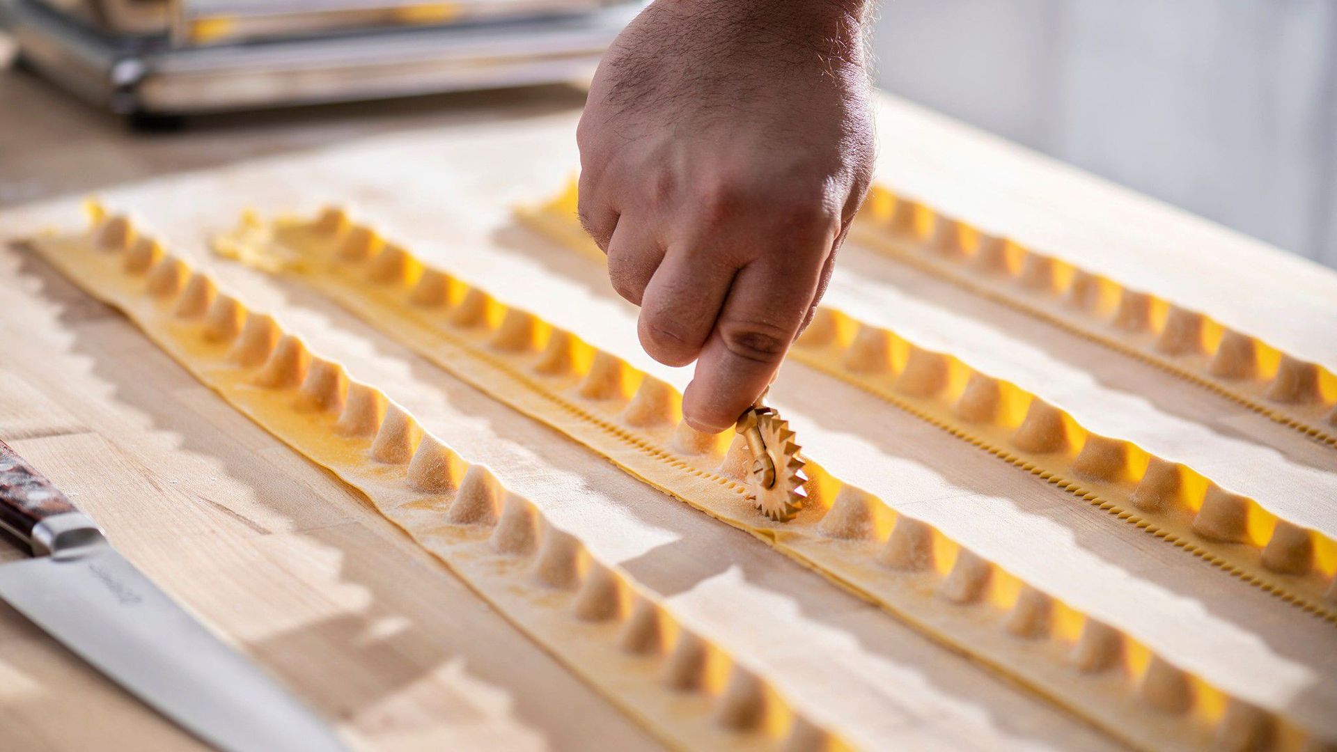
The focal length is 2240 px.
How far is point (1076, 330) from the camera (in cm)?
84.0
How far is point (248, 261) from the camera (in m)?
0.877
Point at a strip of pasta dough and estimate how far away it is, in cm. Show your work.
Location: (721, 466)
Opposite edges: (248, 217), (1283, 747)
Span in the image = √((1283 - 248)² + (747 - 217)²) = 1163 px
Physical span ≈ 35.1 cm
Depth = focal length · physical span / span in the image = 2240 · 35.1 / 1163 = 67.6 cm
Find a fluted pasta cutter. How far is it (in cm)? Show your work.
Location: (773, 463)
Opposite edges: (757, 397), (785, 521)
Span in the image = √((785 - 757)² + (521 - 397)²) = 127 px
Physical span ≈ 3.7 cm
Depth = focal length · physical span / span in the image = 2240 · 3.7 / 127 = 65.3 cm
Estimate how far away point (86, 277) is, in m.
0.848
